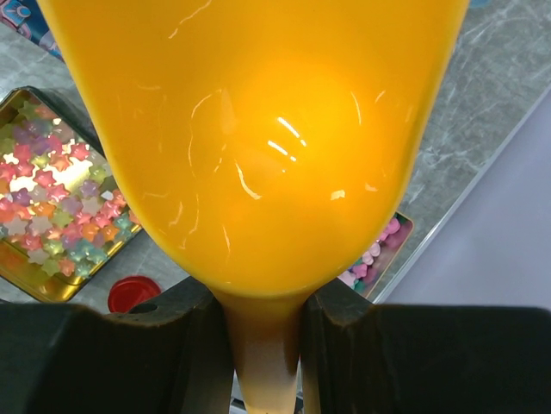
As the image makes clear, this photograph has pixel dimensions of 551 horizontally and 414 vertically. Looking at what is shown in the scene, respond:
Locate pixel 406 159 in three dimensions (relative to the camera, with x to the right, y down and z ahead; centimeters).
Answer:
(2.5, -0.9, 6.9)

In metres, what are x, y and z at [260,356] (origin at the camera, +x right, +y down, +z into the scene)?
(-0.006, 0.045, 0.100)

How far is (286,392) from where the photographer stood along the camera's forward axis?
11.6cm

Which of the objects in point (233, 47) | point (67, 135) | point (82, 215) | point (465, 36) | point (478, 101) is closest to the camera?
point (233, 47)

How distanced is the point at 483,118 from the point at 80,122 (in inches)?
19.61

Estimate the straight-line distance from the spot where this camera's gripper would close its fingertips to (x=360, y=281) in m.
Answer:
0.344

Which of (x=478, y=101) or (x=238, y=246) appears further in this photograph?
(x=478, y=101)

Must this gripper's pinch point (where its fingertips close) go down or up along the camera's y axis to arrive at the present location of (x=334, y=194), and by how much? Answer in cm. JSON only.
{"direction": "up", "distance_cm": 2.1}

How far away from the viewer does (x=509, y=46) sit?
428mm

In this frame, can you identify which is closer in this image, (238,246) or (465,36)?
(238,246)

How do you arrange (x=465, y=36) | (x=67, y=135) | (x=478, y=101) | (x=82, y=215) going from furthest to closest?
1. (x=478, y=101)
2. (x=465, y=36)
3. (x=82, y=215)
4. (x=67, y=135)

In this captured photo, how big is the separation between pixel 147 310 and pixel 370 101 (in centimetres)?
6.3

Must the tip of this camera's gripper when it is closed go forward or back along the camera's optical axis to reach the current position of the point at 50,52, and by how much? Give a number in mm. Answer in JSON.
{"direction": "forward", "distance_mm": 180}

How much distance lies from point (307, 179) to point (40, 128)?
389 mm

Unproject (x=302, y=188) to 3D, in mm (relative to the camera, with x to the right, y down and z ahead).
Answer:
(4, -3, 69)

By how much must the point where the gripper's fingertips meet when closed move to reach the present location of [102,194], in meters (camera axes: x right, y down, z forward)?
(-0.200, -0.031, 0.234)

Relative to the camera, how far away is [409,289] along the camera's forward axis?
0.516 m

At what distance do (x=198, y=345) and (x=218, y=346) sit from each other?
0.072ft

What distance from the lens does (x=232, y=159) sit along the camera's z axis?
0.067 m

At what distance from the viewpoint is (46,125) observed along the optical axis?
35.0 centimetres

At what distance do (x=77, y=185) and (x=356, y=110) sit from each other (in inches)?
15.50

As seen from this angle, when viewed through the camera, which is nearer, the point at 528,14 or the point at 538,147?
the point at 528,14

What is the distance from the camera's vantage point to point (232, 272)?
0.073 m

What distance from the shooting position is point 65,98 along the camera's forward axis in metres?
0.356

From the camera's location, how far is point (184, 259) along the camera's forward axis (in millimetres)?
72

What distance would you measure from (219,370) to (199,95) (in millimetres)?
69

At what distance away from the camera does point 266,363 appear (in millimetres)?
102
